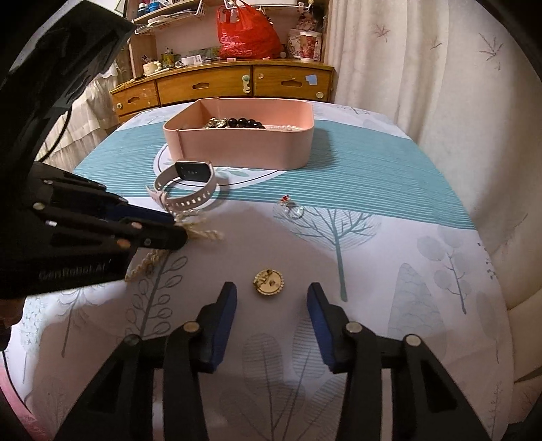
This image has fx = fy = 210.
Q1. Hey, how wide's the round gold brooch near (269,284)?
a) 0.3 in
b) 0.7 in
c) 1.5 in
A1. b

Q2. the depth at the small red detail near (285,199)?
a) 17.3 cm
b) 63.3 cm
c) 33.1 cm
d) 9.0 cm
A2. a

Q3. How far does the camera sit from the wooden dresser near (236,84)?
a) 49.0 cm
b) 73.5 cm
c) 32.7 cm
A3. b

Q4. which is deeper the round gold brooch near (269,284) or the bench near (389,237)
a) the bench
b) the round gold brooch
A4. a

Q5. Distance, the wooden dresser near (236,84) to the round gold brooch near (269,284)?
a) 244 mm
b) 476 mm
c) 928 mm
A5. c

